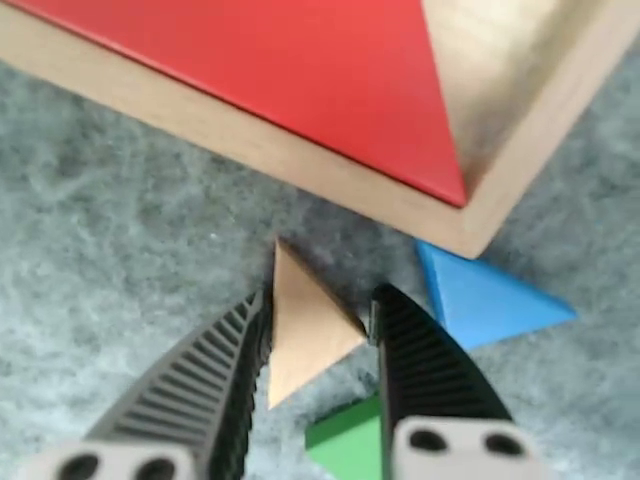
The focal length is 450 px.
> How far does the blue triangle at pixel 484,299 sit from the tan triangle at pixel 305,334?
1.8 inches
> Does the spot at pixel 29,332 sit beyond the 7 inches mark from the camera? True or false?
False
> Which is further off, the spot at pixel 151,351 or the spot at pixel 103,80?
The spot at pixel 151,351
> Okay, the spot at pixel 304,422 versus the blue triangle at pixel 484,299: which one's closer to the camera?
The blue triangle at pixel 484,299
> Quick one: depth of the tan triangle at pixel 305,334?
4.5 inches
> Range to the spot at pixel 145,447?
2.8 inches
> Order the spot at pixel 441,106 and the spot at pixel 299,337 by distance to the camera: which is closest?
The spot at pixel 441,106
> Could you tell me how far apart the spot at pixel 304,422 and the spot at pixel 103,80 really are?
4.3 inches
